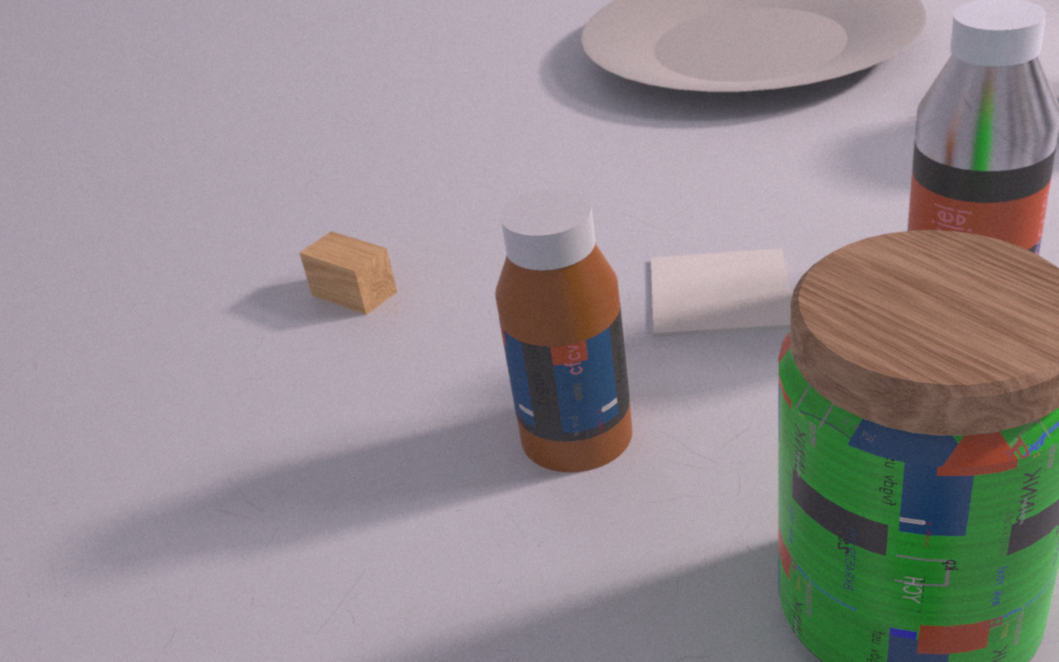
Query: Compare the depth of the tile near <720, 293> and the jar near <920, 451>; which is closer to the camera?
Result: jar
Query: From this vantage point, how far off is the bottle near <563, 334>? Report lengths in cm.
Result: 36.6
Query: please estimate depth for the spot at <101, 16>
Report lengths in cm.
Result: 92.1
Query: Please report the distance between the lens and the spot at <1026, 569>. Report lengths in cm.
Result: 27.7
